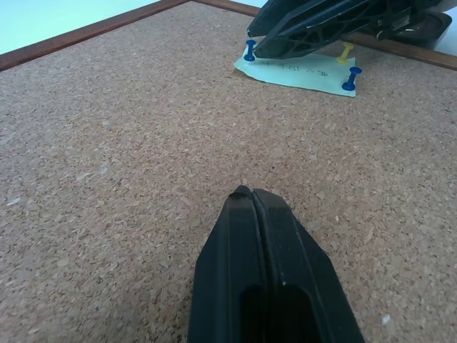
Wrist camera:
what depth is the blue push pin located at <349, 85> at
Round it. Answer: approx. 0.17 meters
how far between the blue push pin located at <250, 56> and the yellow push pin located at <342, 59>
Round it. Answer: approx. 0.06 meters
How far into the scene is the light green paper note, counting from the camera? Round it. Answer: approx. 0.18 meters
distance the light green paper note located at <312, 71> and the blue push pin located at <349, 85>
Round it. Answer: approx. 0.03 meters
